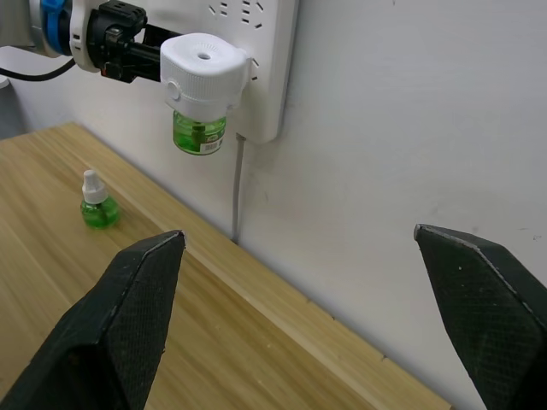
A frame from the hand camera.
**Question:** Tell me the distance from the viewpoint to the spot at (62,267). In cm, please.
**Answer:** The depth of the spot at (62,267) is 40.1 centimetres.

**Question:** Of the spot at (199,134) and the spot at (466,351), is the latter farther from the camera?
**Answer:** no

**Question:** Measure how far the spot at (26,161) and the spot at (104,302) are from each other. In cm, please.
**Answer:** Straight-line distance, the spot at (26,161) to the spot at (104,302): 65.2 centimetres.

**Question:** between the spot at (262,103) and the spot at (26,161) which is further from camera
**Answer:** Measured from the camera, the farther of the spot at (262,103) and the spot at (26,161) is the spot at (26,161).

**Question:** Estimate the camera's range to the spot at (104,302). In cm, please.
**Answer:** The depth at the spot at (104,302) is 6.3 centimetres.

